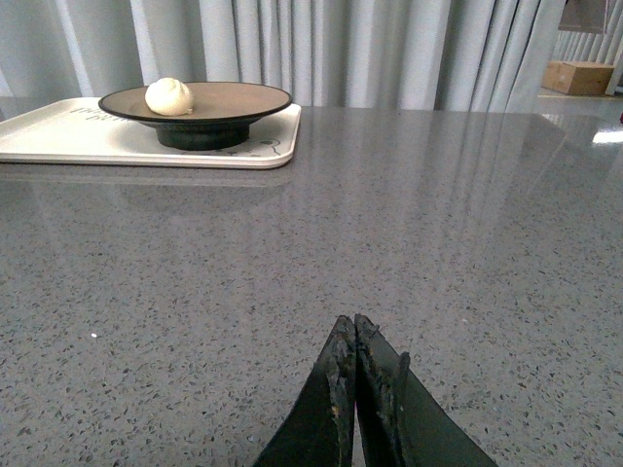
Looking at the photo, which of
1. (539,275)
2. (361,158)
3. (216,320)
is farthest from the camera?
(361,158)

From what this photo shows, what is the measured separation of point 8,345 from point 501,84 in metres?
0.733

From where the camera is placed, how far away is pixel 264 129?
527 millimetres

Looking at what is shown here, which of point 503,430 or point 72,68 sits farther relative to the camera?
point 72,68

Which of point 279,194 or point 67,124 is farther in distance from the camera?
point 67,124

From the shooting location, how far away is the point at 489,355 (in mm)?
194

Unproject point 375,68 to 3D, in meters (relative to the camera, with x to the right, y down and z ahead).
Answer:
(0.108, -0.289, 0.656)

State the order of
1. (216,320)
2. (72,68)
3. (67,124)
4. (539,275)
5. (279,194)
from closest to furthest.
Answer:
(216,320)
(539,275)
(279,194)
(67,124)
(72,68)

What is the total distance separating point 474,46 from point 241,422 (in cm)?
67.4

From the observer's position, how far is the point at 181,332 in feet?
0.670

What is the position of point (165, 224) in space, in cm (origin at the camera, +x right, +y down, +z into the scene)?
(-11.5, -1.1, 30.5)

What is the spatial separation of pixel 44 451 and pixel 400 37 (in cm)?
70.6

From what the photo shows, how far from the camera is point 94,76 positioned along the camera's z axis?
0.659 metres

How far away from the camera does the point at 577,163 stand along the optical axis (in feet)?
1.481

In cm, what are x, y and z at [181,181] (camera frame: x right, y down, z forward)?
(-12.8, -5.6, 37.9)

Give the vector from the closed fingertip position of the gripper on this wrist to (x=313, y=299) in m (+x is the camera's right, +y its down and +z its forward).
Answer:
(-0.007, 0.014, 0.130)

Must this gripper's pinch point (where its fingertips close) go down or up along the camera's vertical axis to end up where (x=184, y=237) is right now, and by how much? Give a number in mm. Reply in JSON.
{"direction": "up", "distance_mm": 23}

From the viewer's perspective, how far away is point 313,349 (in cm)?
19.5

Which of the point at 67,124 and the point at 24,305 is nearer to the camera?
the point at 24,305

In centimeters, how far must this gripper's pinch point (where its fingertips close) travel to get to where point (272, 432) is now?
8.4

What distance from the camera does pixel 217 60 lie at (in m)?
0.644

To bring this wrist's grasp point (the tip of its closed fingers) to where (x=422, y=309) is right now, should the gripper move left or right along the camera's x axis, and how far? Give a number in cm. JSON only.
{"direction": "right", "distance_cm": 5.6}

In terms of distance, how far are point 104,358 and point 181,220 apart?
0.475 feet

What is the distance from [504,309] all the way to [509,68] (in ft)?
1.857

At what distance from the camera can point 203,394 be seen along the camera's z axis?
17.2 cm

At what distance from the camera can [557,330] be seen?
0.211 meters

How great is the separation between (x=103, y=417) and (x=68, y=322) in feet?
0.235
